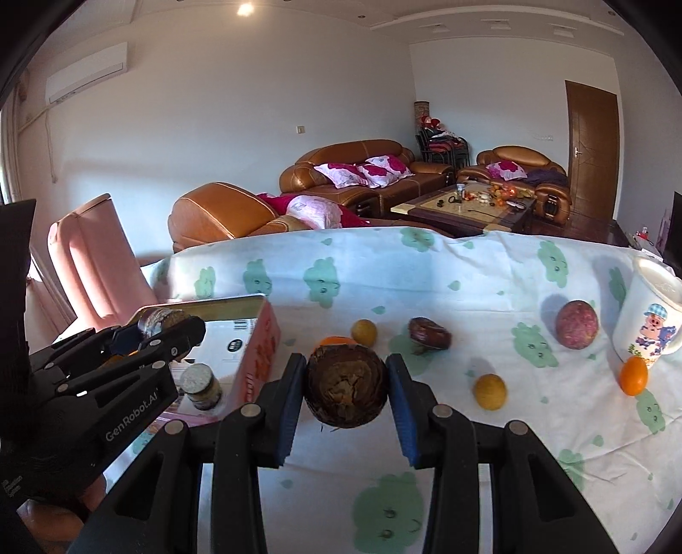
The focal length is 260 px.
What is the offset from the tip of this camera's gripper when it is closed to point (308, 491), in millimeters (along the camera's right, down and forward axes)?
(-24, 95, 7)

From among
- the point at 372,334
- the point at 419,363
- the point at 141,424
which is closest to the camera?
the point at 141,424

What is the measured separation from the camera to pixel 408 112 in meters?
3.450

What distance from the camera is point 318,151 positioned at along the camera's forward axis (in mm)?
2511

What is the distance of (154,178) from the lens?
164.0 cm

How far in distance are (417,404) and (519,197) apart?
2269 mm

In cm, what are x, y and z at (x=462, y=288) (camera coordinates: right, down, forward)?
(12.9, -0.6, 26.5)

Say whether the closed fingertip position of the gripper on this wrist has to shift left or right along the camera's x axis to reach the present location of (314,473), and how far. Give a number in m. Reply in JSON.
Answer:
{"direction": "left", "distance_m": 0.021}

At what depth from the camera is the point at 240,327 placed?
28.8 centimetres

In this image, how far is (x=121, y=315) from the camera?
0.280 m

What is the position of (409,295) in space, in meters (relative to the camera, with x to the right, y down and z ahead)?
(0.073, 0.003, 0.286)

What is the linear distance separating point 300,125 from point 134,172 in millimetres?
1786

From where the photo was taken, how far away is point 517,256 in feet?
0.835

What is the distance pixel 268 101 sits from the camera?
6.769 feet

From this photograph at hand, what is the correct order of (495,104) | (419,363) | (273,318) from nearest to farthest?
(419,363) → (273,318) → (495,104)

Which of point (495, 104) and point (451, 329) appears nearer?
point (451, 329)

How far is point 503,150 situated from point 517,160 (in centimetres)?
26.6

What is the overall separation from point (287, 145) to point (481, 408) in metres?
2.887

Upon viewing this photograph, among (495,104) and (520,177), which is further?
(495,104)

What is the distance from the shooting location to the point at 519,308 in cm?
25.1

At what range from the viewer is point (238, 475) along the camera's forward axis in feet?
0.154

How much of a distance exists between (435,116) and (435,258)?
458.1 centimetres

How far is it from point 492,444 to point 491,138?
4469mm

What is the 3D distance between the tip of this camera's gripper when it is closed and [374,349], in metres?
0.121

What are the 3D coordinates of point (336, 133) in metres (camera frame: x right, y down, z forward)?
(-0.092, -1.948, 2.765)

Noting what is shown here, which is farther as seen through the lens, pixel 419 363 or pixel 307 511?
pixel 419 363

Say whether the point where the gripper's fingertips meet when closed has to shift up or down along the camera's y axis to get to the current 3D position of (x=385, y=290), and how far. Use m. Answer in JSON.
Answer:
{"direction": "up", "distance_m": 0.040}
